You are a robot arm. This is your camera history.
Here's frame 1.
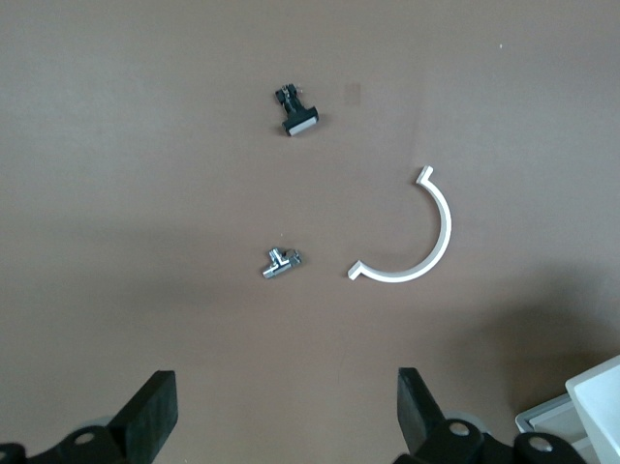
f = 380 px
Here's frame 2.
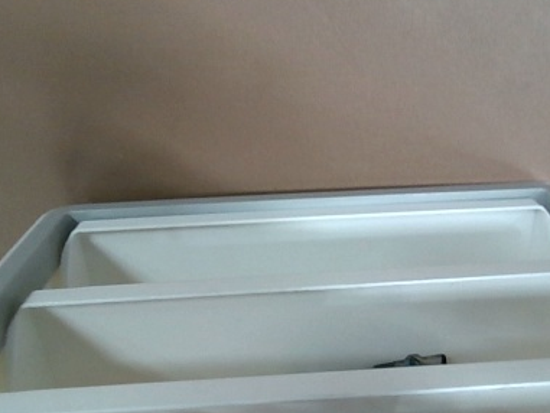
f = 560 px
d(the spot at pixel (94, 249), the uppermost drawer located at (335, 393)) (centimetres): 17.6
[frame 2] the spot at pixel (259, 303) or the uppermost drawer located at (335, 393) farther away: spot at pixel (259, 303)
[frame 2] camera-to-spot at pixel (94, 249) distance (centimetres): 30.0
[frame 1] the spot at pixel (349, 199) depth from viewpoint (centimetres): 54.6
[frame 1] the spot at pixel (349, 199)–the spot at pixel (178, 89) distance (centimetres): 28.7
